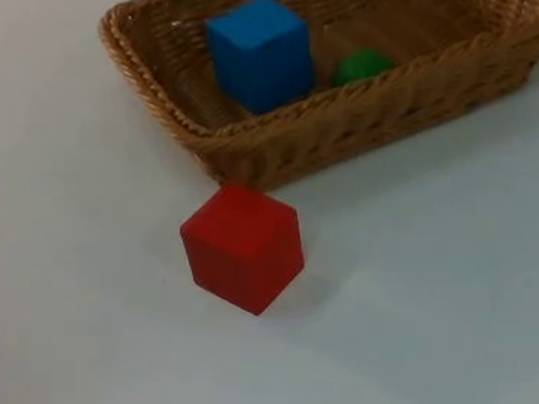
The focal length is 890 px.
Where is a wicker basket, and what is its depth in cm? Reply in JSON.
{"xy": [466, 10], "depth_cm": 69.8}
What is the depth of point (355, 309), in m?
0.521
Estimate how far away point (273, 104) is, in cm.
62.2
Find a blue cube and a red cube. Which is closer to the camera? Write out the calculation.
Blue cube: at (258, 43), depth ≈ 58.5 cm
Red cube: at (242, 240), depth ≈ 48.9 cm
Depths: 48.9 < 58.5
Answer: red cube
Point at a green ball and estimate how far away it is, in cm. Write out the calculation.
Location: (368, 62)
Edge pixels: (335, 71), (388, 57)
Size in pixels = √((388 − 335)² + (71 − 57)²) = 55 px
Actual size ≈ 3.8 cm
Distance from the camera = focal length × actual size ÷ size in pixels = 890 × 3.8 ÷ 55 = 61.5 cm
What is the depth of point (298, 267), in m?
0.537
